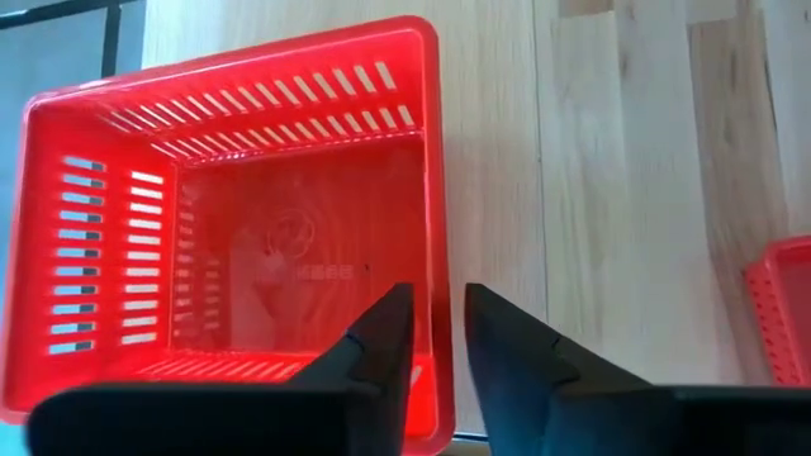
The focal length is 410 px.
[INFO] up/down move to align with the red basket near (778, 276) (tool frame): down: 0.04m
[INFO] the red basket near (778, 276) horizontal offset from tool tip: right: 0.18m
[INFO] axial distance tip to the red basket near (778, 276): 0.09m
